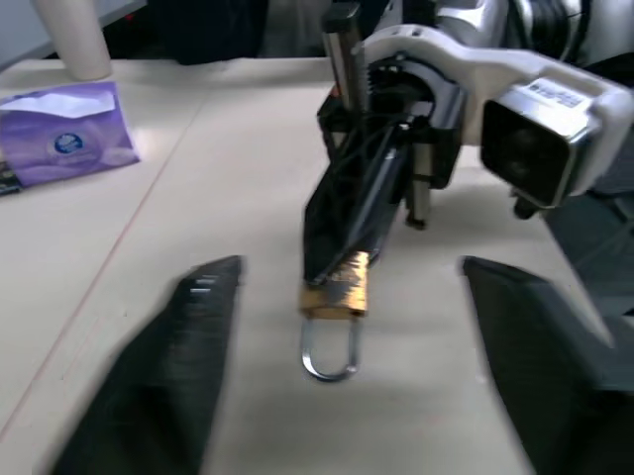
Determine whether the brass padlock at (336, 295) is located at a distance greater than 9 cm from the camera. yes
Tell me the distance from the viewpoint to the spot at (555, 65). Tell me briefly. The depth is 14.6 cm.
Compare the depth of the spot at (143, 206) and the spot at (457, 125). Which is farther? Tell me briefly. That would be the spot at (143, 206).
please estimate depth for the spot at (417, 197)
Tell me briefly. Roughly 18.1 cm from the viewpoint.
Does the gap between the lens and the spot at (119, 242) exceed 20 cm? yes
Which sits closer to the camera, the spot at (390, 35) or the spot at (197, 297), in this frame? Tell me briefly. Should be the spot at (197, 297).
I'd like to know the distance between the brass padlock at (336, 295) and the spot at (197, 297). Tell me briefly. Estimated: 5.0 cm.
